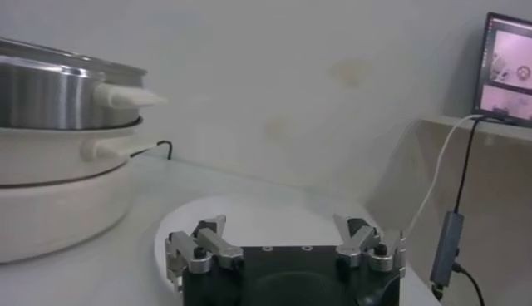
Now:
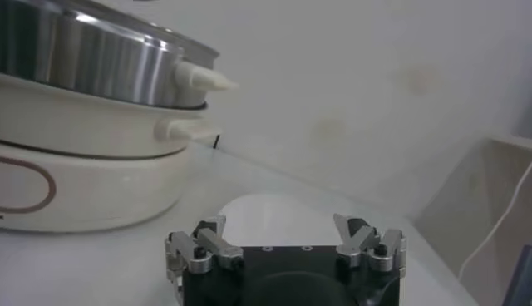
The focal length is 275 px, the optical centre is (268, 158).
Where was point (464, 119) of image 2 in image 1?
[395, 105]
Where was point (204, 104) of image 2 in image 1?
[138, 119]
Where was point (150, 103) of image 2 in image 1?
[78, 127]
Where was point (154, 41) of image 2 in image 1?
[71, 69]
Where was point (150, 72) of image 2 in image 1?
[71, 99]
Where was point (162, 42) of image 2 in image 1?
[80, 70]
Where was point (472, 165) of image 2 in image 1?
[408, 145]
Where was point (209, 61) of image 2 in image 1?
[136, 79]
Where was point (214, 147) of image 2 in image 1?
[167, 157]
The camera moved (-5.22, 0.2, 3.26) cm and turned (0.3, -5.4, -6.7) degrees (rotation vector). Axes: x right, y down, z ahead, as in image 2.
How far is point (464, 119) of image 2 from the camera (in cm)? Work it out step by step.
Same point in image 1: (395, 105)
Lens distortion: small
Without the rotation = (395, 105) rotated by (-0.3, 5.4, 6.7) degrees = (433, 121)
Shift in x = 433 - 464 = -31 px
Pixels from centre = 433 - 268 = 165 px
Depth = (focal length * move right - pixels from centre * move ahead) / shift = (275 * (-5.22) - 165 * 3.26) / (-31) = (-1435.5 - 537.9) / (-31) = -1973.4 / (-31) = 63.7 cm
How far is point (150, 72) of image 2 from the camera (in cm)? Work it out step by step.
Same point in image 1: (71, 99)
Lens distortion: small
Without the rotation = (71, 99) rotated by (-0.3, 5.4, 6.7) degrees = (115, 84)
Shift in x = 115 - 150 = -35 px
Pixels from centre = 115 - 268 = -153 px
Depth = (focal length * move right - pixels from centre * move ahead) / shift = (275 * (-5.22) - (-153) * 3.26) / (-35) = (-1435.5 - (-498.78)) / (-35) = -936.72 / (-35) = 26.8 cm
